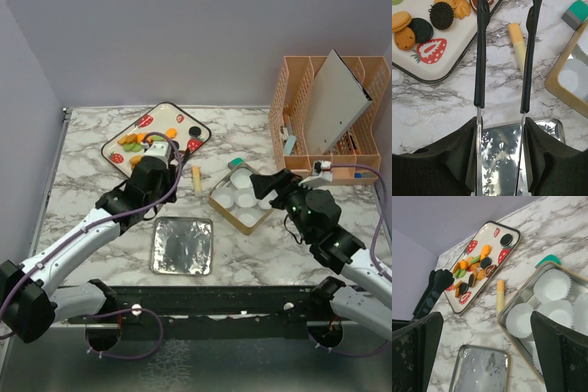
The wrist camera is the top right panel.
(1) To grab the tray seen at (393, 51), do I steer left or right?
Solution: Left.
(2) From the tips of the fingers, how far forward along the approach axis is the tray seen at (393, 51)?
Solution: Roughly 0.174 metres.
